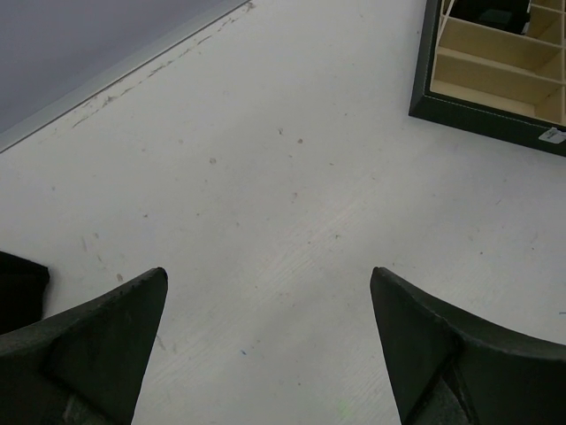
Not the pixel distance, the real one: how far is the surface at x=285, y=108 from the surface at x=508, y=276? About 333 mm.
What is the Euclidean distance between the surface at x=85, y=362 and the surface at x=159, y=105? About 392 mm.
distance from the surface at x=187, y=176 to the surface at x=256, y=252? About 120 mm.
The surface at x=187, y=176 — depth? About 398 mm.
